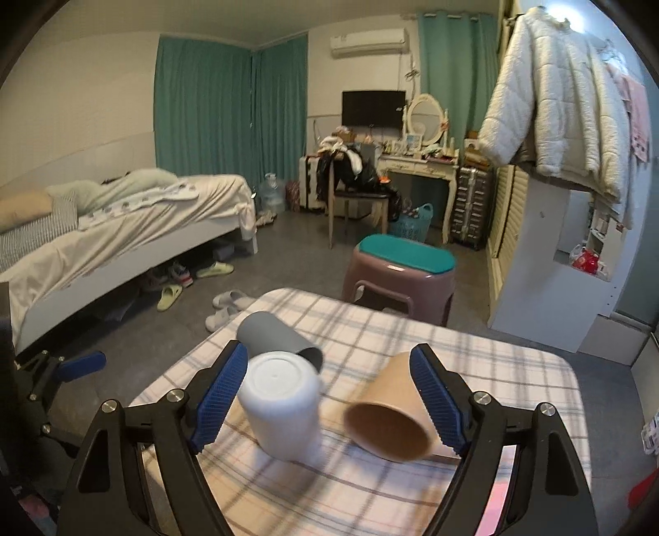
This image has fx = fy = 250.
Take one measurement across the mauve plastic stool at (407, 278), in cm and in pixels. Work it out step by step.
Real span ≈ 33.7 cm
Endpoints: (349, 262), (454, 291)
Apparent span = √((454 - 349)² + (291 - 262)²) = 109 px
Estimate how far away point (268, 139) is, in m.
3.25
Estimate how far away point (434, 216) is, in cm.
228.5
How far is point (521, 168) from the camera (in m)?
0.70
